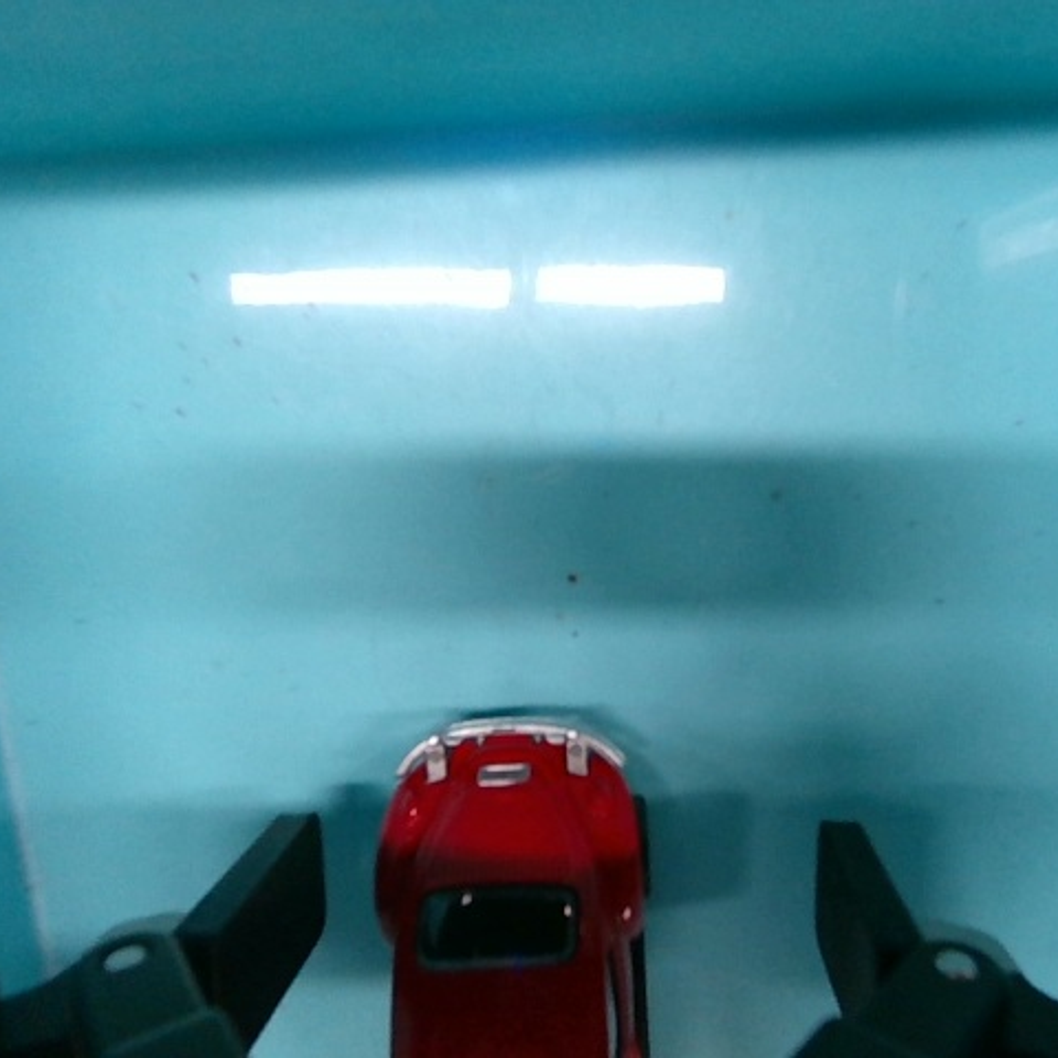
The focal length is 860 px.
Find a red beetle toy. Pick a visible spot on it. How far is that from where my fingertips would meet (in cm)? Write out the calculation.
Where the fingertips would meet: at (577, 843), depth ≈ 16.4 cm
Red beetle toy: at (512, 893), depth ≈ 13.1 cm
Forward = object depth - fingertip depth = 13.1 - 16.4 = -3.3 cm
Right of the fingertips ≈ -0.8 cm
Down from the fingertips ≈ -0.4 cm
Total distance = √(forward² + right² + down²) = √((-3.3)² + (-0.8)² + (-0.4)²) = 3.4 cm
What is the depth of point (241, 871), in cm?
12.8
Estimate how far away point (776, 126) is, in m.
0.14
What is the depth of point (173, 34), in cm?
11.1
